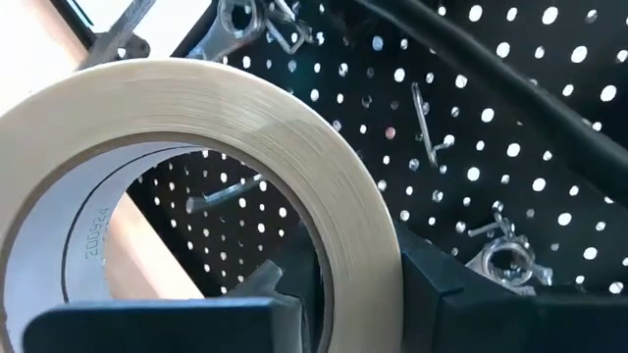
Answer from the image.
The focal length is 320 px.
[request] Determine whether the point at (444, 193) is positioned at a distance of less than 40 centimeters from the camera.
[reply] yes
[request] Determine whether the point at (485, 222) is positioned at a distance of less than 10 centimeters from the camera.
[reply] no
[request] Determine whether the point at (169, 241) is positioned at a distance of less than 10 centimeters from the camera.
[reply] no
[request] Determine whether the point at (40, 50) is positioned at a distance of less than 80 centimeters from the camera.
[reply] yes
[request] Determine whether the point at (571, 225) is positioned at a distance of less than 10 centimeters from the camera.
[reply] no
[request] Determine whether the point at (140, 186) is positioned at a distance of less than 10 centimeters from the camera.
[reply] no
